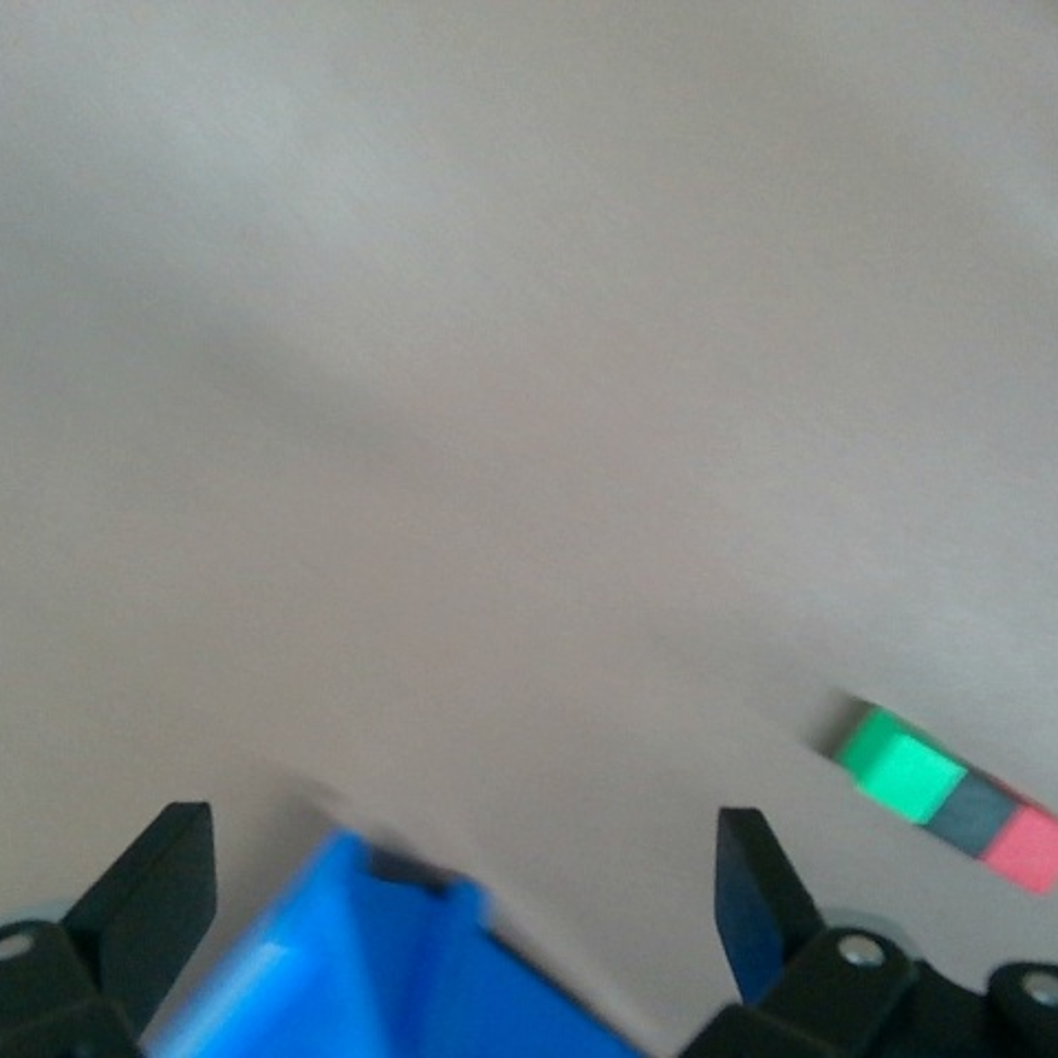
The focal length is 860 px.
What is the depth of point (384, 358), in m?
0.417
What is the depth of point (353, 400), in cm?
42.1
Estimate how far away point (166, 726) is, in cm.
45.2
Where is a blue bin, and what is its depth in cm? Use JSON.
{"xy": [364, 964], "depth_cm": 34.2}
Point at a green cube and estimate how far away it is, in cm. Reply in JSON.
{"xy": [893, 761], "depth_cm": 39.1}
